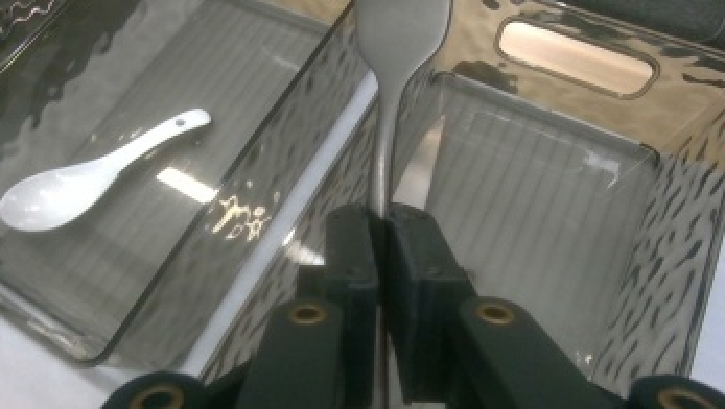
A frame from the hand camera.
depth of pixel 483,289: 25.4 centimetres
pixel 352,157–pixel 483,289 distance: 10.6 centimetres
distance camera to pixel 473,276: 25.7 centimetres
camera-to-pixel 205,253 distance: 21.1 centimetres
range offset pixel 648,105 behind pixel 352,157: 4.6 centimetres
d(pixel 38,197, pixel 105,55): 10.2 centimetres
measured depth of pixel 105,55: 28.9 centimetres
